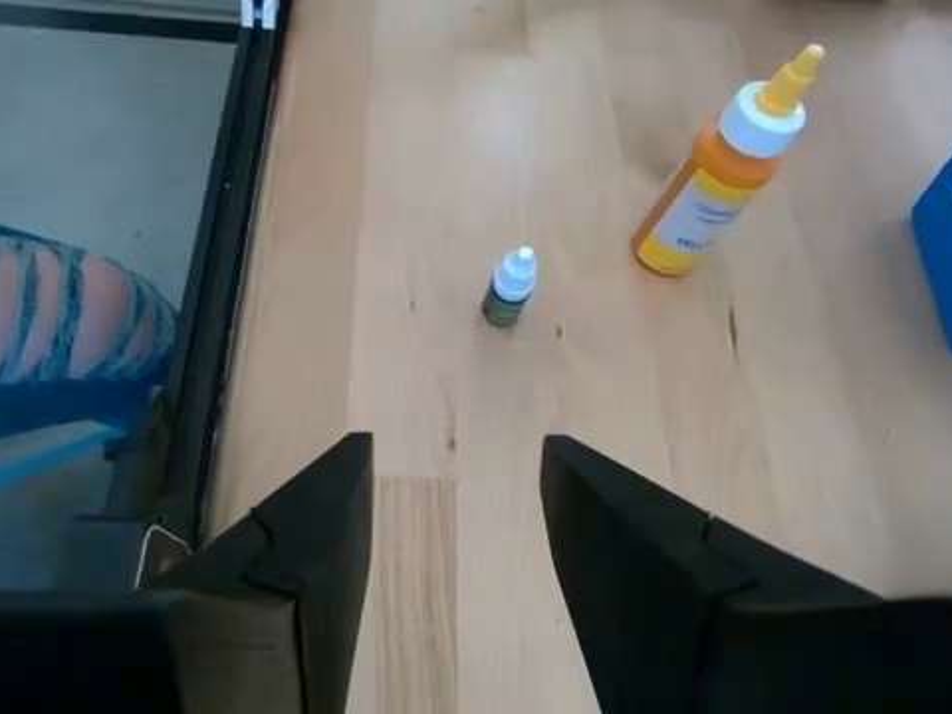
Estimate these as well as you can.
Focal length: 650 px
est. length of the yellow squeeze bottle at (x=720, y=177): 11.4cm
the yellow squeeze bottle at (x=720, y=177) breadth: 3.4cm
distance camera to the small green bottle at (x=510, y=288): 27.5cm
